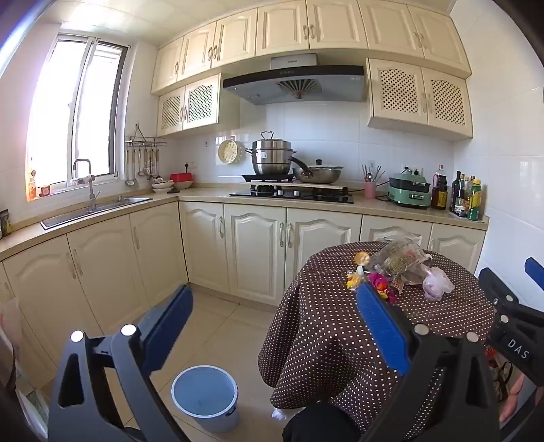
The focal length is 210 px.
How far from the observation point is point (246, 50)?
1.06m

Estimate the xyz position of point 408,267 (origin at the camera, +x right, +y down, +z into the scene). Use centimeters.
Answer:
(30.8, 9.1, 40.2)

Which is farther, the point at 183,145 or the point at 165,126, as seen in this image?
the point at 183,145

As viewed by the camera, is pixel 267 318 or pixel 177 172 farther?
pixel 177 172

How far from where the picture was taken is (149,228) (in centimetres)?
117.0

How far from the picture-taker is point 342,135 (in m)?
1.42

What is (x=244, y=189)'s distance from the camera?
1.61 m

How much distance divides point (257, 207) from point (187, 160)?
4.129ft

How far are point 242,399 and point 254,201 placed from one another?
1053mm

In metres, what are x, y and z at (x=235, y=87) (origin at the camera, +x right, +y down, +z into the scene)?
(-0.256, -0.925, 1.142)

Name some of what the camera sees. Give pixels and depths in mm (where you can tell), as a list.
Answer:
- sink (87,212)
- green cooker (408,194): 984 mm
- blue bucket (204,394): 654 mm

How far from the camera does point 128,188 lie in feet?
4.81

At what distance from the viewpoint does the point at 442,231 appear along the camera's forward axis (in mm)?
846

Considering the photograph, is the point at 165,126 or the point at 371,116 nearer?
the point at 371,116

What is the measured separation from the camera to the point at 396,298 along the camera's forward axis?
391 mm

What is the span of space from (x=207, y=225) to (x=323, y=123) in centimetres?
114.3

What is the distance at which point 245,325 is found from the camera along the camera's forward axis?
125.6 centimetres

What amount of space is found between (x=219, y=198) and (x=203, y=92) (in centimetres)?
96.5
